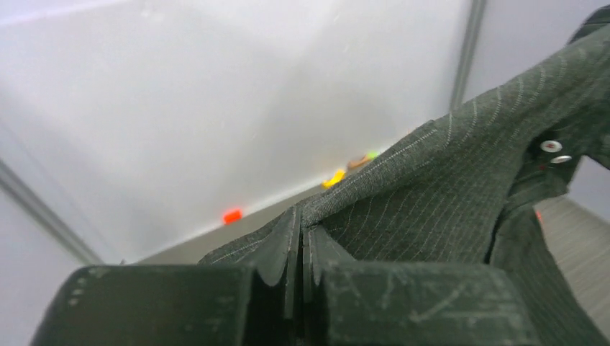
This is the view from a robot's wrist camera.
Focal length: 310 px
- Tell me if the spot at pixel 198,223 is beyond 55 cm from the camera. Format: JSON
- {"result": true}
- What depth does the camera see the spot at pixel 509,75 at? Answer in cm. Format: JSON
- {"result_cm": 88}
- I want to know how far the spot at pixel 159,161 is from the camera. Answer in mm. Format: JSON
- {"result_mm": 735}
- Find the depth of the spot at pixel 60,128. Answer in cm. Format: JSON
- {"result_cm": 61}
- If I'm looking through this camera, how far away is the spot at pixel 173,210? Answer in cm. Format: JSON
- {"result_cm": 83}
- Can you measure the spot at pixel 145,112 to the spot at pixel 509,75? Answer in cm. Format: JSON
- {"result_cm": 96}
